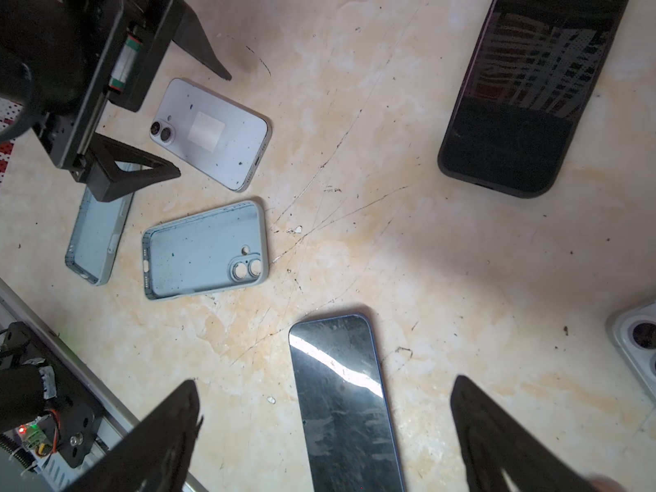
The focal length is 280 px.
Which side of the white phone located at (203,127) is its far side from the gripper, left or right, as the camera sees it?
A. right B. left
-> B
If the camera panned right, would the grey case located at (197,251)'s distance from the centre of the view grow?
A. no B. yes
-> B
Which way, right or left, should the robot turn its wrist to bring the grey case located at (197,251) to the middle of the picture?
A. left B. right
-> A
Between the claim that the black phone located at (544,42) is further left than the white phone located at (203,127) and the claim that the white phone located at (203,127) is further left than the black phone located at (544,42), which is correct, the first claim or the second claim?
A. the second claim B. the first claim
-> A
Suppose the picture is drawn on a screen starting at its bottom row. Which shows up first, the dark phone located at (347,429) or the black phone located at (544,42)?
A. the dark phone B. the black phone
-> A
